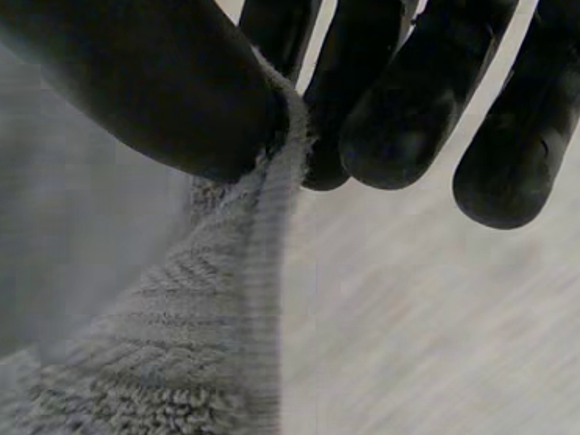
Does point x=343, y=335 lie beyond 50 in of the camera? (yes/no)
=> no
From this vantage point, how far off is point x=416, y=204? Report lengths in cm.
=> about 61.0 cm
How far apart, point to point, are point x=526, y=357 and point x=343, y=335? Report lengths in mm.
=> about 174 mm
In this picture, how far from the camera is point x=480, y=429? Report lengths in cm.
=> about 55.1 cm
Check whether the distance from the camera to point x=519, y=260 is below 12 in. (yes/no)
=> no
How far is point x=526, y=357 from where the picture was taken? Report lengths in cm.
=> about 54.7 cm
